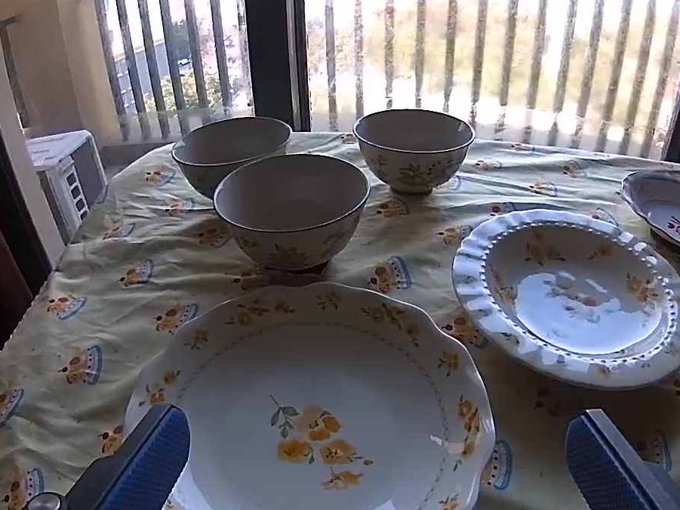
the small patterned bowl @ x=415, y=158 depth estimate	41.7 centimetres
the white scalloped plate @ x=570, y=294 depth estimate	35.8 centimetres
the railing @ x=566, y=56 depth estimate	71.1 centimetres
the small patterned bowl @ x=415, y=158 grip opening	10.1 centimetres
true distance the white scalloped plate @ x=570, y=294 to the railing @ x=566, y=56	56.6 centimetres
